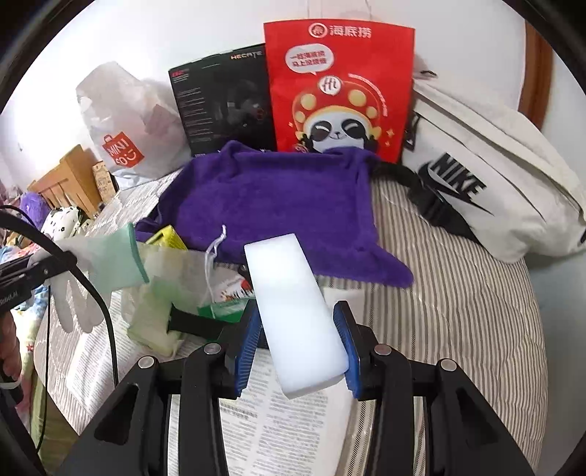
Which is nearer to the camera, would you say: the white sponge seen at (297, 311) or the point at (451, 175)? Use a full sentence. Of the white sponge seen at (297, 311) and the point at (451, 175), the camera is closer to the white sponge seen at (297, 311).
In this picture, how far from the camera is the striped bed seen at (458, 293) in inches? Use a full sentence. From where the picture was taken, the striped bed seen at (458, 293) is about 8.8 inches away.
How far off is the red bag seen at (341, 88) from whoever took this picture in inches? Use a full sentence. Measured from the camera, the red bag seen at (341, 88) is 11.1 inches away.
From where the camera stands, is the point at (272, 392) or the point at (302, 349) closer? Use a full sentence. Comparing the point at (272, 392) with the point at (302, 349), the nearer to the camera is the point at (302, 349).
